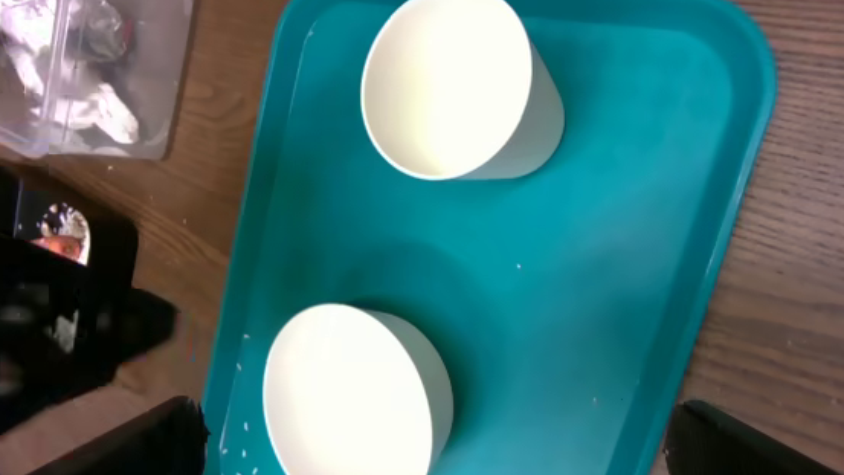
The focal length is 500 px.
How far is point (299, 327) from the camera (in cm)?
28.8
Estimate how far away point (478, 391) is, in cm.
28.1
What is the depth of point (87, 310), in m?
0.174
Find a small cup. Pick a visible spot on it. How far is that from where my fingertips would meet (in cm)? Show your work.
Where the fingertips would meet: at (434, 425), depth ≈ 9.5 cm
Small cup: at (461, 101), depth ≈ 19.4 cm
Forward = object depth - fingertip depth = 19.4 - 9.5 = 9.9 cm
Right of the fingertips ≈ 1.0 cm
Down from the fingertips ≈ -9.0 cm
Distance = √(forward² + right² + down²) = √(9.9² + 1.0² + (-9.0)²) = 13.4 cm
